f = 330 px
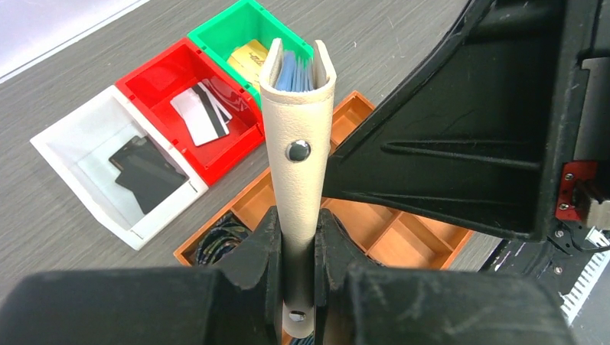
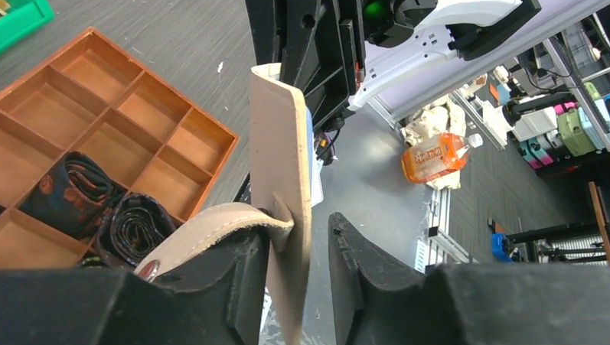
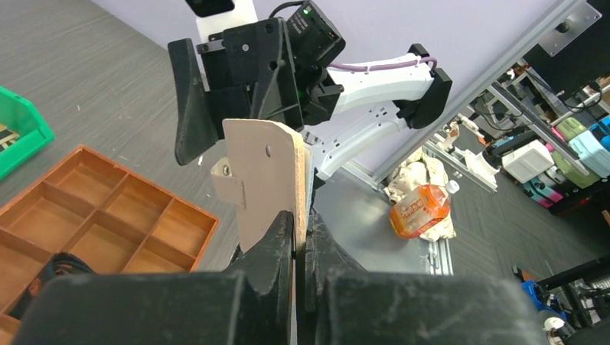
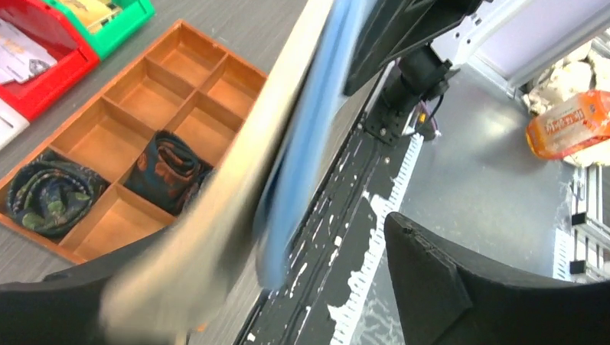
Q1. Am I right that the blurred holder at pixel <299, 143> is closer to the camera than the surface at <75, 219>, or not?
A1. Yes

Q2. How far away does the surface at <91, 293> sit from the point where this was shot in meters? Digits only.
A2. 0.064

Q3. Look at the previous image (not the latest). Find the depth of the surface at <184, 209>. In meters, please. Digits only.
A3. 0.578

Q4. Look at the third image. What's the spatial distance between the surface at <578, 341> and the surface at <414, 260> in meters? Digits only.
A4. 0.418

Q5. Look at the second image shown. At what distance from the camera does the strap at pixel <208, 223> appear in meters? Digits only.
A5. 0.129

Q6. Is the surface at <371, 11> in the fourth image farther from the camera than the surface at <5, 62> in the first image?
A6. No

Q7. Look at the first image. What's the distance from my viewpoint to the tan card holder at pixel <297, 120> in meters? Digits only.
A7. 0.086

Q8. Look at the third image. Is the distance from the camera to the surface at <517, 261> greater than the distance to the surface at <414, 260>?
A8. Yes

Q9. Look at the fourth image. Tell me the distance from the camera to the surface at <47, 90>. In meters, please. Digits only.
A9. 0.392

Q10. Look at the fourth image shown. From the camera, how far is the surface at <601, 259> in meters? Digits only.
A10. 0.681

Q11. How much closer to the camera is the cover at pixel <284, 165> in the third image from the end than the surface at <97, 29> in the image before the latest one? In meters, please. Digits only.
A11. 0.653

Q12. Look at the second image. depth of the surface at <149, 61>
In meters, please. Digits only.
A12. 0.546

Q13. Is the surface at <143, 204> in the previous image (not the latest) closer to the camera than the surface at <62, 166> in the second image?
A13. No

